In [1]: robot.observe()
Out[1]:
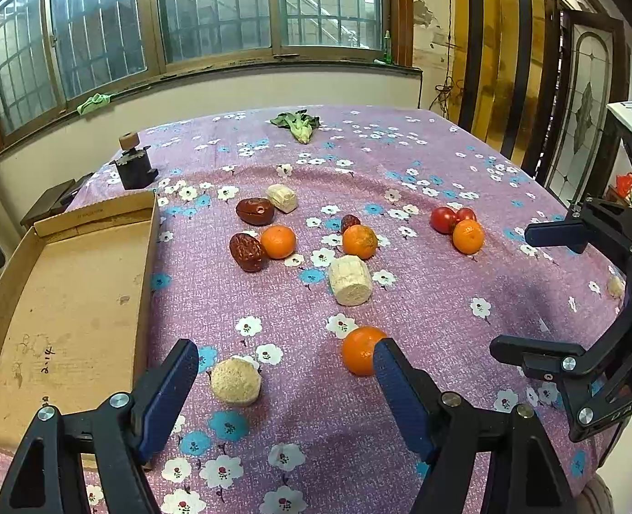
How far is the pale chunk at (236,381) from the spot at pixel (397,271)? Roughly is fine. 17 centimeters
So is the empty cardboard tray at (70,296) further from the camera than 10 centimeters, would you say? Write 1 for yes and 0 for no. 1
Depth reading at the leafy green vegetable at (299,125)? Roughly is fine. 52 centimeters
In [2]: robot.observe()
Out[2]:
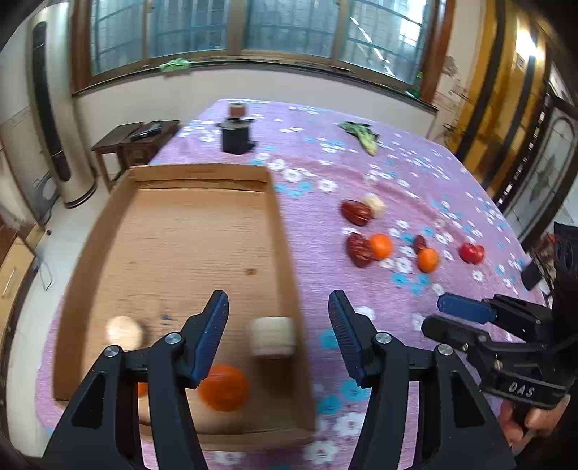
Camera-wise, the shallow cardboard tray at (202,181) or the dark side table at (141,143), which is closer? the shallow cardboard tray
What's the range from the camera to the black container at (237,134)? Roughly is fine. 36 centimeters
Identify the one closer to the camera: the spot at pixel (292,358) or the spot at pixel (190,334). the spot at pixel (190,334)
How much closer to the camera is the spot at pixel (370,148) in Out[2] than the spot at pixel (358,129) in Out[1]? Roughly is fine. 11 centimeters
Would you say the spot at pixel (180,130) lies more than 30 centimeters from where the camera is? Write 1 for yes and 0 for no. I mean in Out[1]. 1
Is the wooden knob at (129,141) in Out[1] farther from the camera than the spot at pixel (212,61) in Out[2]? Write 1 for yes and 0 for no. 0
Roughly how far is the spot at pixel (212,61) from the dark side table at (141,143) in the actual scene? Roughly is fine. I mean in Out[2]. 65 centimeters
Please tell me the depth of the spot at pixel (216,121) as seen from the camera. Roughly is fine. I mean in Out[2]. 49 centimeters
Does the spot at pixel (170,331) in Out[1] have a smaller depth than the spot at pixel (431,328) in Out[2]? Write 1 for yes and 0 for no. 0
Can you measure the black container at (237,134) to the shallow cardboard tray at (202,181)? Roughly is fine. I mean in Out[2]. 13 centimeters
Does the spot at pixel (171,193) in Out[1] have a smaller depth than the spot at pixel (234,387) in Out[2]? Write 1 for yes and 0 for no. 0
